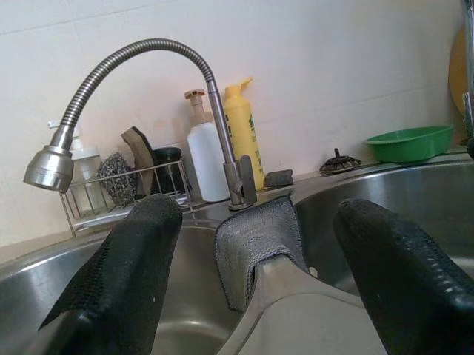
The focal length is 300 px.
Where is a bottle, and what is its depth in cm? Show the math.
Location: (203, 137)
Edges: (191, 91), (218, 200)
Apparent span = √((218 - 191)² + (200 - 91)²) = 112 px
True span ≈ 19.0 cm
Depth = focal length × true span / apparent span = 300 × 19.0 / 112 = 50.9 cm
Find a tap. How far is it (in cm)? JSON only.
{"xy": [48, 171], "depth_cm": 29.5}
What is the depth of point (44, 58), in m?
0.520
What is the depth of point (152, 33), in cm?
53.4
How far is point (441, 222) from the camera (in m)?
0.477
